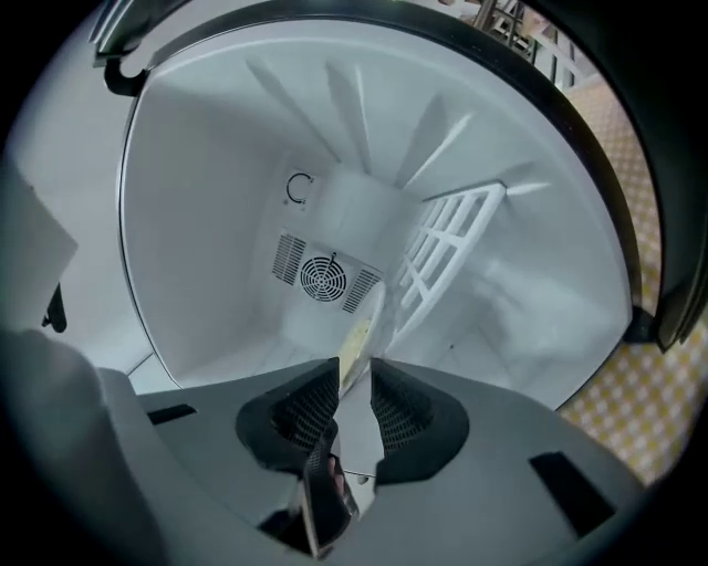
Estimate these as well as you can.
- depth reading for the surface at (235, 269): 0.23 meters
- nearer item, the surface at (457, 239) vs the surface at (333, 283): The surface at (457, 239)
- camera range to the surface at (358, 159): 0.14 meters
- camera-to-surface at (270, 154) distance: 0.18 meters
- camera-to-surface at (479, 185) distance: 0.07 meters
